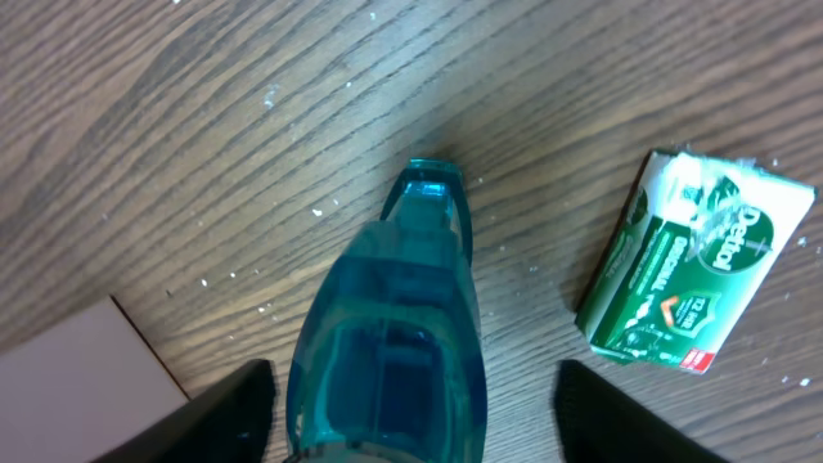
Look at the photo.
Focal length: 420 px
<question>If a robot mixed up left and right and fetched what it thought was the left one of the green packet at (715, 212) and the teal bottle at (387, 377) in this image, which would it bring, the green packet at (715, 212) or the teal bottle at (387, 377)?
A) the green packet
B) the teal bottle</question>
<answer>A</answer>
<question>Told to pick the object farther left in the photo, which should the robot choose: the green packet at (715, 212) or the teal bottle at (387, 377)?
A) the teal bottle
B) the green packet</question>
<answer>A</answer>
